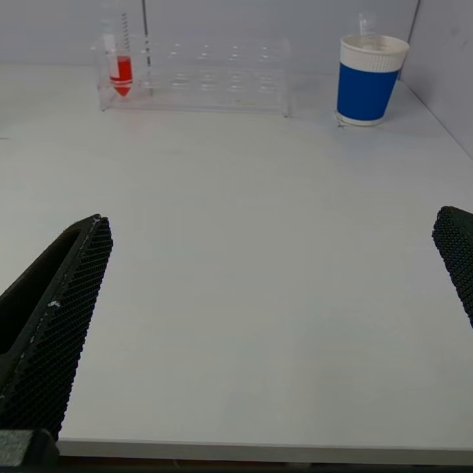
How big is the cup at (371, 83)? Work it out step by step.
Actual span ≈ 10.9 cm
Edge pixels: (369, 125), (375, 34)
Span in the image = √((375 - 369)² + (125 - 34)²) = 91 px
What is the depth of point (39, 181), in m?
0.40
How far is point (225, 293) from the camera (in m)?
0.30
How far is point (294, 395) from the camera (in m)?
0.24
